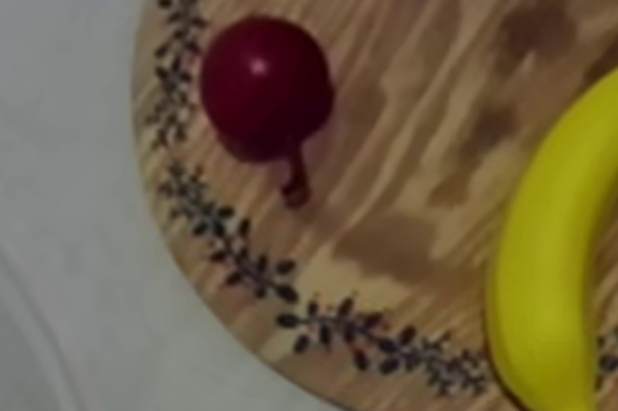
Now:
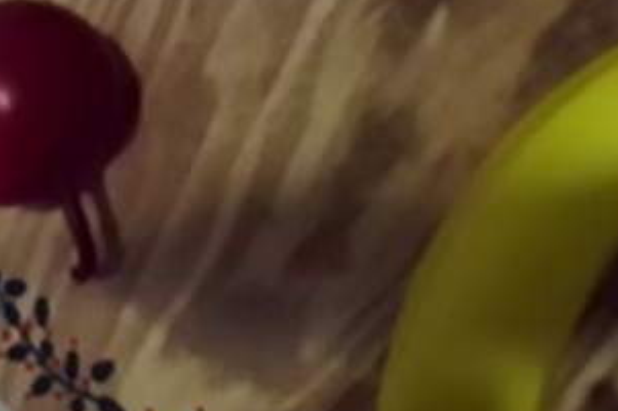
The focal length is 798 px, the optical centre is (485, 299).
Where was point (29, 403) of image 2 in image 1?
[221, 292]
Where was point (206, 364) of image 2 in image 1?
[361, 264]
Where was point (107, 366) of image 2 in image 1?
[290, 264]
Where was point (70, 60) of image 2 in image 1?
[307, 50]
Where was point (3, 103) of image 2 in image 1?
[260, 69]
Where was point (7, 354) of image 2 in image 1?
[210, 257]
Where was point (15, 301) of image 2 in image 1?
[224, 221]
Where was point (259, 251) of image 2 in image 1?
[407, 193]
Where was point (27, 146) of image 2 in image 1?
[273, 95]
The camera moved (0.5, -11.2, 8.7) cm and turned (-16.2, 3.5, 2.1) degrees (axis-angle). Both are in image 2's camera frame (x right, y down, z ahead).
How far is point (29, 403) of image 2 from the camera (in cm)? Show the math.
In image 1: (221, 292)
Lens distortion: too large to triangulate
Depth by eye ≈ 19.6 cm
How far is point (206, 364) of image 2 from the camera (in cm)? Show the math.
In image 1: (361, 264)
Lens distortion: too large to triangulate
Depth by eye ≈ 19.7 cm
